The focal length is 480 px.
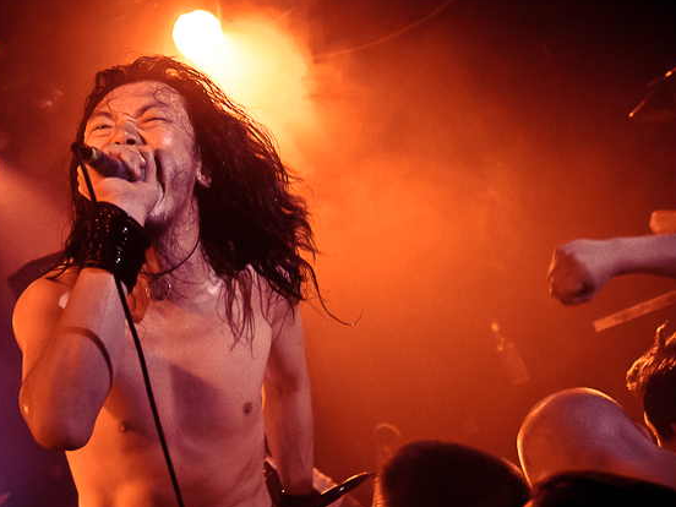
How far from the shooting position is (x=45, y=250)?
4116 mm

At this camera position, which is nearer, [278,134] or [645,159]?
[645,159]

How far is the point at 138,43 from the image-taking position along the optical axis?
3856mm

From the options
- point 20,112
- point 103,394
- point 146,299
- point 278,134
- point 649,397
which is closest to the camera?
point 103,394

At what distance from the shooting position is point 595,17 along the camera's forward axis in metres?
3.81

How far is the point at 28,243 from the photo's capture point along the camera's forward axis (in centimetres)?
410

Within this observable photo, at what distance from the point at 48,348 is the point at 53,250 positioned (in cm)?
364

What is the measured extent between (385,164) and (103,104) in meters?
3.14

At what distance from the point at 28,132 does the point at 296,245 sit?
3041mm

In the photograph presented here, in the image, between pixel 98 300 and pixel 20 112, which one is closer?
pixel 98 300

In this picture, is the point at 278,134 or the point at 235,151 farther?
the point at 278,134

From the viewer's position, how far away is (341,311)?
4.82 m

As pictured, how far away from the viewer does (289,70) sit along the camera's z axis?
4.37 m

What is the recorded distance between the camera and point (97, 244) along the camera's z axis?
1154mm

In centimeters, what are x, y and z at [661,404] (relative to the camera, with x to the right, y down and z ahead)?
(124, 59, 194)

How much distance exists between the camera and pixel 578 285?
3.71ft

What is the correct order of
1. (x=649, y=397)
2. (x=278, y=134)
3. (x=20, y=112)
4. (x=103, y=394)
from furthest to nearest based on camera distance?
1. (x=278, y=134)
2. (x=20, y=112)
3. (x=649, y=397)
4. (x=103, y=394)

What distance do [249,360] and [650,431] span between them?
1940 mm

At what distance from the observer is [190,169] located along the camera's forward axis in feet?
5.69

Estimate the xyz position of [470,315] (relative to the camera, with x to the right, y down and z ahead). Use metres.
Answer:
(1.18, 0.56, 4.42)

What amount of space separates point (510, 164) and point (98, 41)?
3517 millimetres

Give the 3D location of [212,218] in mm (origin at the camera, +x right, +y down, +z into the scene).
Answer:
(-546, -150, 2047)

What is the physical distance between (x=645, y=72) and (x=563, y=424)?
351cm
